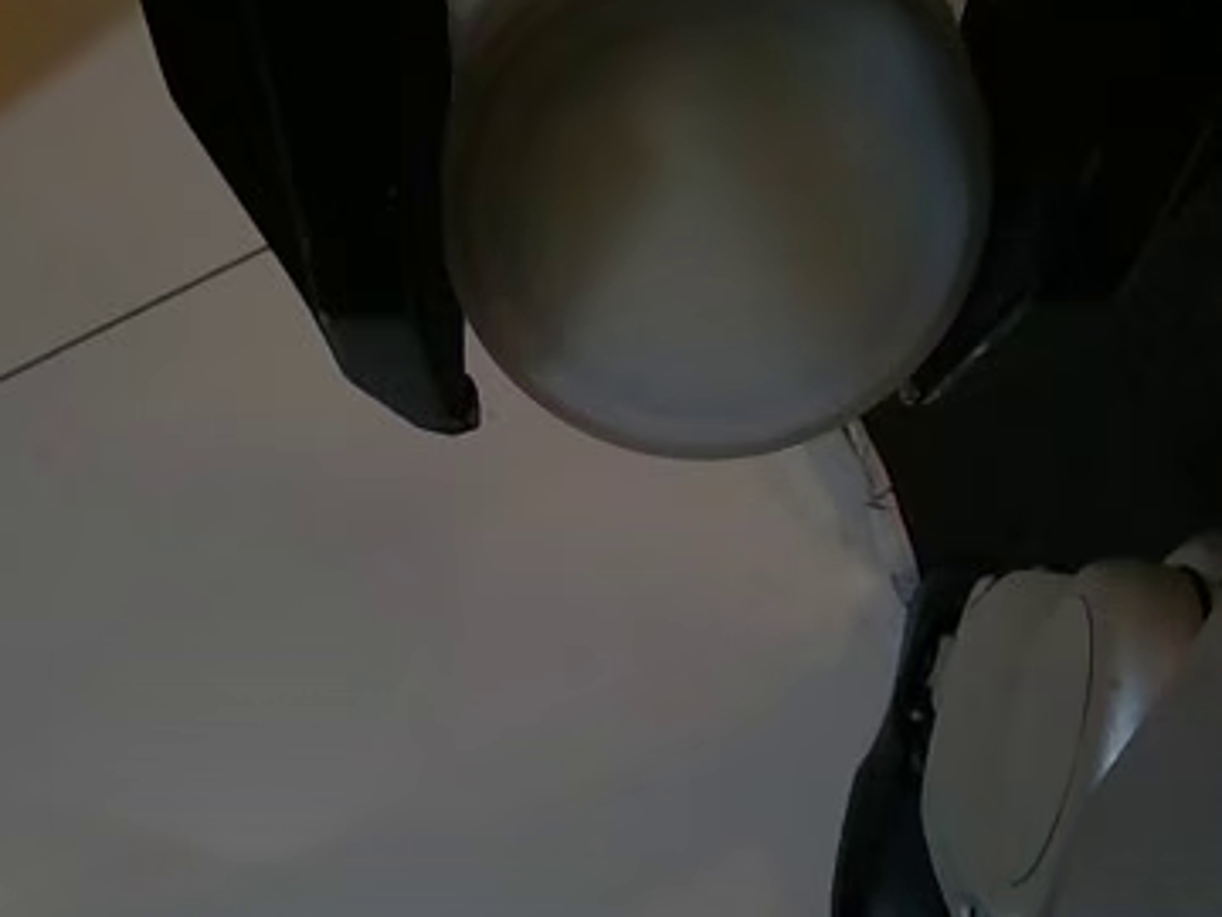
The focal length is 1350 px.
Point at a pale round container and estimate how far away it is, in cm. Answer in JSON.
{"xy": [717, 137], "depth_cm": 8.5}
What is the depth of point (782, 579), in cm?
60.1
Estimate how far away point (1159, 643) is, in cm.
25.0
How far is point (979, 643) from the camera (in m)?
0.380
